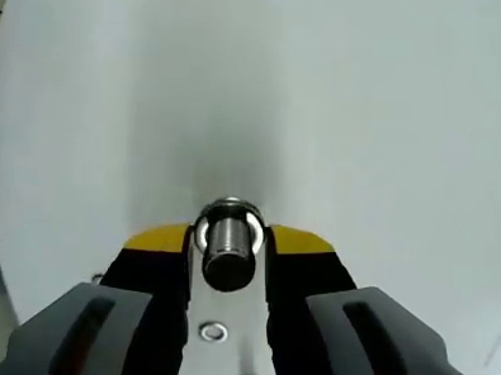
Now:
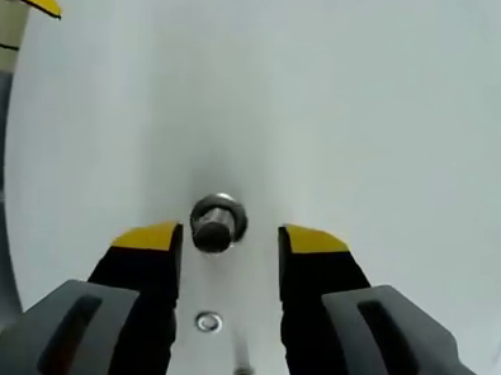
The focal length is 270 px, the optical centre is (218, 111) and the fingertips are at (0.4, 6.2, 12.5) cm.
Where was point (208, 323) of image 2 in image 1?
[212, 333]
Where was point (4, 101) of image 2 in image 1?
out of view
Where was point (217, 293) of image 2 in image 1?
[224, 301]
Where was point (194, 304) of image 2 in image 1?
[200, 312]
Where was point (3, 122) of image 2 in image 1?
out of view
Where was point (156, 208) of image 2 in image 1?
[151, 200]
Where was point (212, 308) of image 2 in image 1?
[217, 317]
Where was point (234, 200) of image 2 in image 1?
[242, 201]
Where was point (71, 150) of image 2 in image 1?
[54, 130]
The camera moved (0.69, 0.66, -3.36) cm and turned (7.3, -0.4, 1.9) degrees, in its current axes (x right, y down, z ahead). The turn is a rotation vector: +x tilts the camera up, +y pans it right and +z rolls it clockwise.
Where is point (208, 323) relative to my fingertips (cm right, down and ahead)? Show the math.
Same point in image 1: (212, 333)
Lens distortion: too large to triangulate
Estimated depth: about 15.2 cm
Right of the camera: about -0.7 cm
Down from the camera: about 15.6 cm
Offset = (right, down, depth) - fingertips = (-0.7, 15.6, 15.2) - (0.4, 6.2, 12.5) = (-1.1, 9.4, 2.7) cm
Between the fingers? no
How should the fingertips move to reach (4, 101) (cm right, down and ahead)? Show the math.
Same point in image 1: out of view, so can't triangulate
Estimated depth: about 21.7 cm
Right of the camera: about -22.5 cm
Down from the camera: about -1.0 cm
Offset = (right, down, depth) - fingertips = (-22.5, -1.0, 21.7) - (0.4, 6.2, 12.5) = (-22.9, -7.2, 9.2) cm
Between the fingers? no
